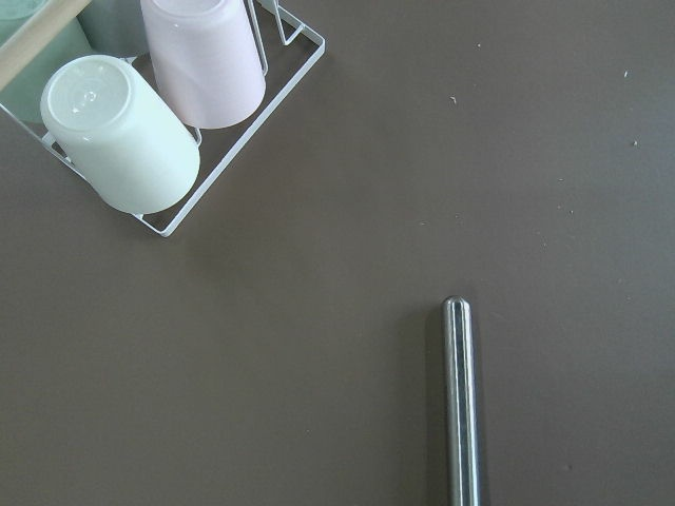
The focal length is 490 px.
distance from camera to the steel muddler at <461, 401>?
39.1 cm
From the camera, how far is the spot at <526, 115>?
46.0 cm
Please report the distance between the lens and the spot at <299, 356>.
40.8 cm
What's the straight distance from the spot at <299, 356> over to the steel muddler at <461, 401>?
13.6 cm
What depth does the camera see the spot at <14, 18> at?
26.9 cm
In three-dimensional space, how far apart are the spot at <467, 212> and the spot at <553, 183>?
8.6 cm
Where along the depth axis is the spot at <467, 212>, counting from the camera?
44.0 cm
